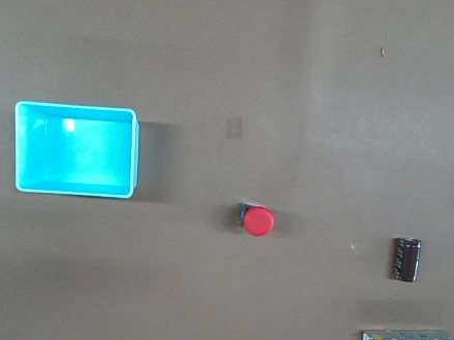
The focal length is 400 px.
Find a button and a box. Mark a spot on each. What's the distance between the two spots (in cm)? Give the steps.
Button: pixel (257, 219), depth ≈ 50.6 cm
Box: pixel (76, 148), depth ≈ 55.6 cm
Gap in the image plane ≈ 26.6 cm
Depth gap = 55.6 − 50.6 = 5.0 cm
Straight-line distance = √(gap in the image plane² + depth gap²) = √(26.6² + 5.0²) = 27.1 cm
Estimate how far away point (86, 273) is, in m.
0.585
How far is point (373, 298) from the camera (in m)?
0.606
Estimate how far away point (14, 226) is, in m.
0.570
